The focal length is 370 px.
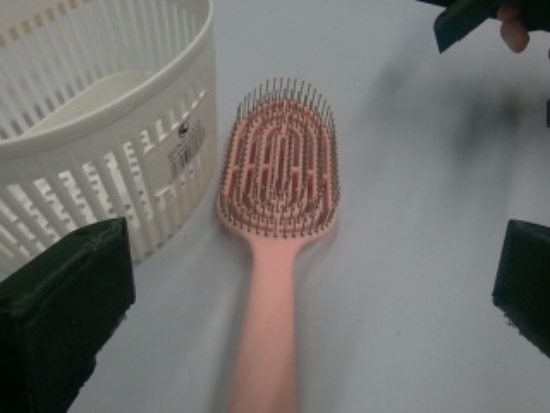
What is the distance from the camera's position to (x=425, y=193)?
25.0 cm

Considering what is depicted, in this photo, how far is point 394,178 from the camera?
0.26m

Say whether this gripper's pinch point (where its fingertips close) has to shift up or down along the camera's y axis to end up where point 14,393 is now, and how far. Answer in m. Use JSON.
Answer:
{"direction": "down", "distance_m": 0.021}

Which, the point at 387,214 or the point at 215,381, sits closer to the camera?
the point at 215,381

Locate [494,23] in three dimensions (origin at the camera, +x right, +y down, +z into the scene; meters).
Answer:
(0.242, -0.202, 0.405)

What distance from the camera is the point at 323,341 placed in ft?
0.61

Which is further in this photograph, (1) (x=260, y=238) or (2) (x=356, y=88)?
(2) (x=356, y=88)

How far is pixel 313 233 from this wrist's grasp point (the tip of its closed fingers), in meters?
0.09

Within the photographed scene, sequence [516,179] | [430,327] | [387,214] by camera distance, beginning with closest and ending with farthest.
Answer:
[430,327] < [387,214] < [516,179]

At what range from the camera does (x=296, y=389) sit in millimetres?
171

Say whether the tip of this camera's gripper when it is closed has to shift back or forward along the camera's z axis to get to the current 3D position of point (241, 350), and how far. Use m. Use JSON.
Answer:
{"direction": "forward", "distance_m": 0.047}

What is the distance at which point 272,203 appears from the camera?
213mm

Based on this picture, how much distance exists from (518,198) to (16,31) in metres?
0.33

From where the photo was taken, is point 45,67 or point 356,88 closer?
point 45,67

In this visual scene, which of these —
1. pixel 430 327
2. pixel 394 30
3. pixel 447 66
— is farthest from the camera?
pixel 394 30

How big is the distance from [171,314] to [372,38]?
32.2cm

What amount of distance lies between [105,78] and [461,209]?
0.26m

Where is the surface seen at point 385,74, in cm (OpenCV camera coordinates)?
(10.0, -11.8, 33.3)

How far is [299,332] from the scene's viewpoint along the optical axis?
0.19 m

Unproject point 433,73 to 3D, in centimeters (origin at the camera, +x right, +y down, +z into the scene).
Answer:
(14.6, -12.2, 33.8)

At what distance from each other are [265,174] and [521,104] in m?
0.24

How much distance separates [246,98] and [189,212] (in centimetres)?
12.7

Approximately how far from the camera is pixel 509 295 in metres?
0.08

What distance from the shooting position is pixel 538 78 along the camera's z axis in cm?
34.3

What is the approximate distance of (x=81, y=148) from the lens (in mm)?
128

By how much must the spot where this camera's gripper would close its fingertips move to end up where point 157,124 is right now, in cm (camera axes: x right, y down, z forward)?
(-6.1, -4.2, 4.4)
